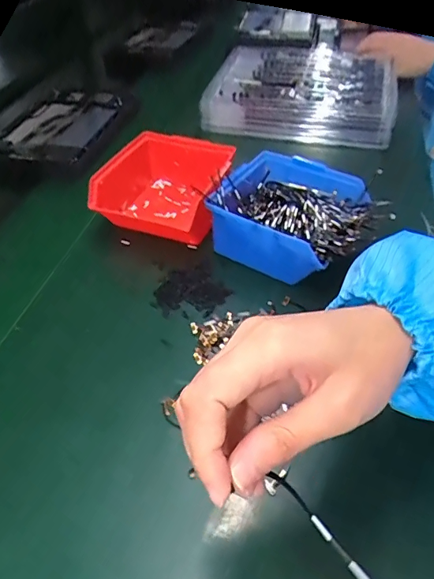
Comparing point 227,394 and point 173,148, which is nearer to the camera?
point 227,394

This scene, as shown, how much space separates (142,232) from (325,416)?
369 mm

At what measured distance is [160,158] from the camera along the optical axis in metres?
0.563

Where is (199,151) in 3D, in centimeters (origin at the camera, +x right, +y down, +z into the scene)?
(-2.1, -16.3, 53.2)

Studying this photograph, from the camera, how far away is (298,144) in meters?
0.693

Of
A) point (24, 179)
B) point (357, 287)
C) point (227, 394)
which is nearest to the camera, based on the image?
point (227, 394)

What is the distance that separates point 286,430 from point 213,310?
0.246m

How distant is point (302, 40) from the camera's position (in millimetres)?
968

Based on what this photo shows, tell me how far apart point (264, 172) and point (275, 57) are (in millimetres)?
390

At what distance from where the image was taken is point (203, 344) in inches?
15.50

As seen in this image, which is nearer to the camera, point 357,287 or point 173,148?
point 357,287

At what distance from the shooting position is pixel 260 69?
0.761 m

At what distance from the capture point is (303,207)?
1.477 feet

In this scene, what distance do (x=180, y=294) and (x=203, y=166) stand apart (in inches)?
7.38

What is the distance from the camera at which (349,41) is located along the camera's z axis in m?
1.036

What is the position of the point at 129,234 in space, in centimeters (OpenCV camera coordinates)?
(-9.9, -6.2, 50.8)

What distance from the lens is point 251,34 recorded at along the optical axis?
0.899 m

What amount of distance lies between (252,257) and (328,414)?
285mm

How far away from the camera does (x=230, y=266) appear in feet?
1.550

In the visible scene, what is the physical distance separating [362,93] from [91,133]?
16.17 inches

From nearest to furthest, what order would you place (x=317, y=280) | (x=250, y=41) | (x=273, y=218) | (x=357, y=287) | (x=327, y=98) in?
1. (x=357, y=287)
2. (x=317, y=280)
3. (x=273, y=218)
4. (x=327, y=98)
5. (x=250, y=41)

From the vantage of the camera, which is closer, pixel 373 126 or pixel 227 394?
pixel 227 394

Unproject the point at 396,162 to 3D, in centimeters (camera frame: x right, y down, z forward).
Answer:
(26.0, -18.4, 65.3)
